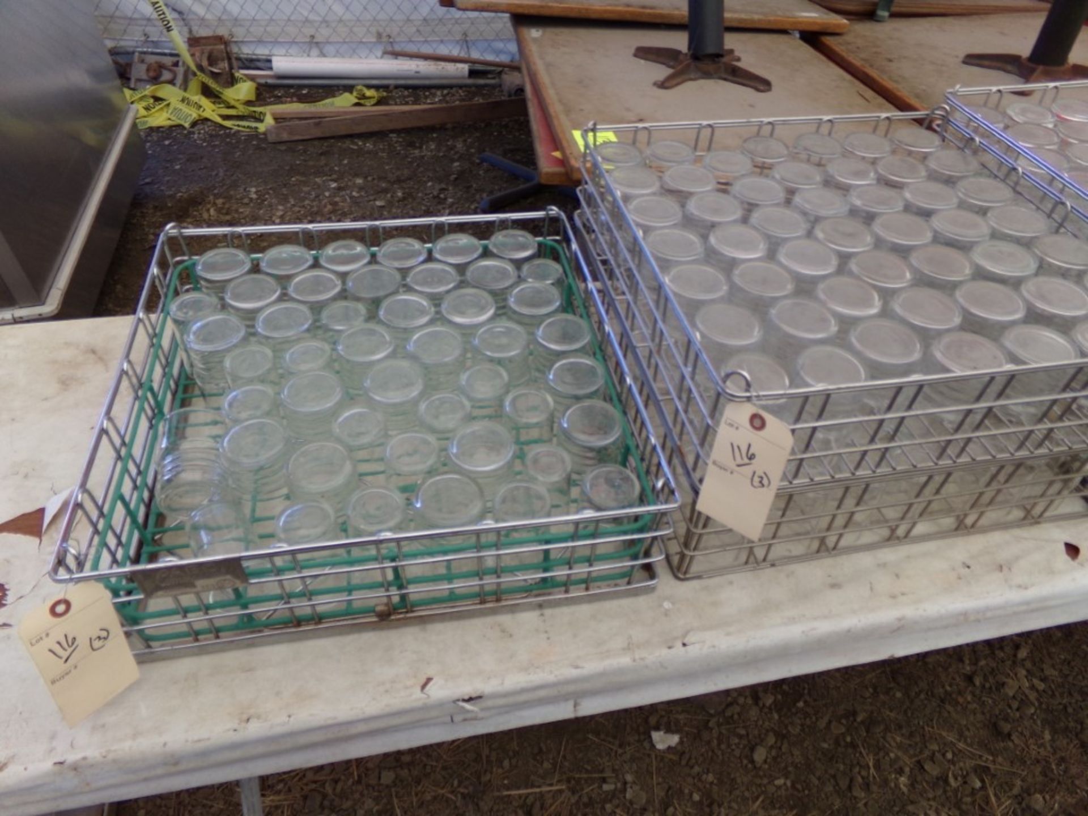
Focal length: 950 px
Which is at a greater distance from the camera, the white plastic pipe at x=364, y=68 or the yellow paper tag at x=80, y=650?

white plastic pipe

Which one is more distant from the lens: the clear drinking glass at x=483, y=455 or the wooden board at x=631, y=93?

wooden board

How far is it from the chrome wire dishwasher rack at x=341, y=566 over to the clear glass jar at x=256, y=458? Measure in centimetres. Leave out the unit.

15

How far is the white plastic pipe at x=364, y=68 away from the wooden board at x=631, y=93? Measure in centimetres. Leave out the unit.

211

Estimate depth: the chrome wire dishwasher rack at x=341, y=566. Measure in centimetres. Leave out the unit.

82

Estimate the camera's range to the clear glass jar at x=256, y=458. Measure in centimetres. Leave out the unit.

89

